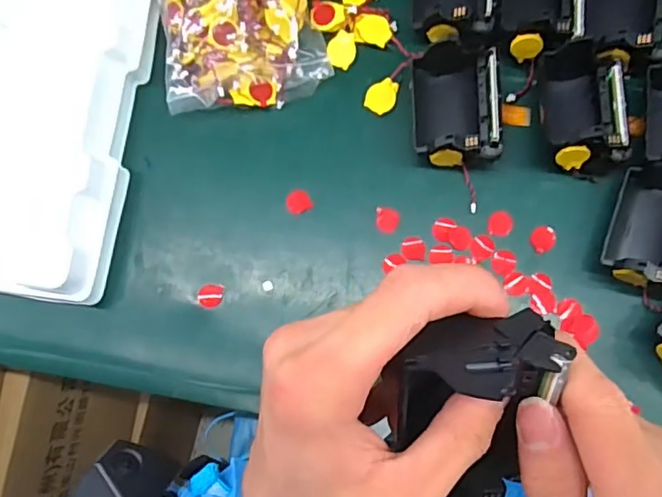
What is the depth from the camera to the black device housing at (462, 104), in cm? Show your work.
Opposite edges: (455, 41), (455, 167)
True size across the view ≈ 8.1 cm
Apparent size = 167 - 41 = 126 px
Focal length ≈ 550 px
Depth = focal length · true size / apparent size = 550 · 8.1 / 126 = 35.4 cm
